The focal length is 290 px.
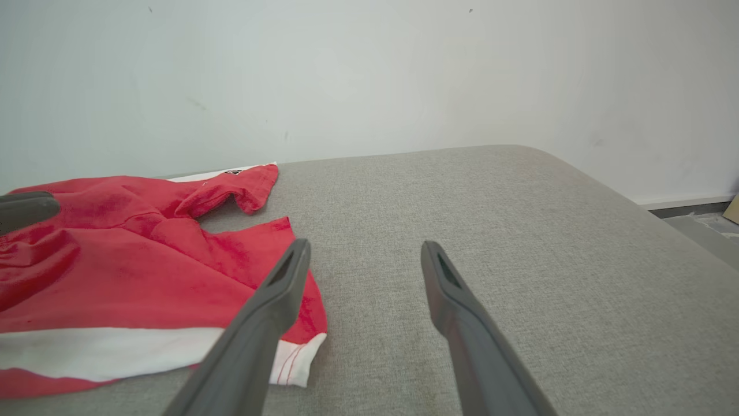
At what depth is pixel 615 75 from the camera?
23.01 inches

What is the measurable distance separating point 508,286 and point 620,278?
8.8 cm

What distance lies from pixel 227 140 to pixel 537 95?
65.6 centimetres

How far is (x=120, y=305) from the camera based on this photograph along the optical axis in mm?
188

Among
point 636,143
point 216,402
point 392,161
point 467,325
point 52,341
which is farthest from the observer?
point 636,143

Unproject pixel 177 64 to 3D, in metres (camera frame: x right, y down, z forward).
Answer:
(-0.346, -0.259, 0.510)

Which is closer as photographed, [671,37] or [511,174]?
[511,174]

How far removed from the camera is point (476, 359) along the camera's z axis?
0.067 meters

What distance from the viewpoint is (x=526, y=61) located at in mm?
556

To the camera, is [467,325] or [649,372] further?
[649,372]

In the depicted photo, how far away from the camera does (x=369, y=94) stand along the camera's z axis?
0.566 m

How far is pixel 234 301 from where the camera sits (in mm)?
187

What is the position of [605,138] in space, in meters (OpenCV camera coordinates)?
(0.564, -0.163, 0.662)

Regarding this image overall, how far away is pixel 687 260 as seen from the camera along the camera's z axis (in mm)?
223

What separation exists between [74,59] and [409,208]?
0.664 meters

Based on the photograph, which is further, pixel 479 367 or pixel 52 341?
pixel 52 341

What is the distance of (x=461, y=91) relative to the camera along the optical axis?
576mm

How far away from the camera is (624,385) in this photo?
0.149m

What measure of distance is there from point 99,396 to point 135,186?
18.8cm

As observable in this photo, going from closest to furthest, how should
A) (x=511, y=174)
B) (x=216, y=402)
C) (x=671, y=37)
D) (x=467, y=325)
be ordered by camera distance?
(x=216, y=402)
(x=467, y=325)
(x=511, y=174)
(x=671, y=37)

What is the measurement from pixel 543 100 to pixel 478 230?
50.5 cm

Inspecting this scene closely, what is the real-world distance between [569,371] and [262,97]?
1.943ft

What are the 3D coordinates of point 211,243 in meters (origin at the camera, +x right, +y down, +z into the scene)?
(-0.134, 0.031, 0.243)
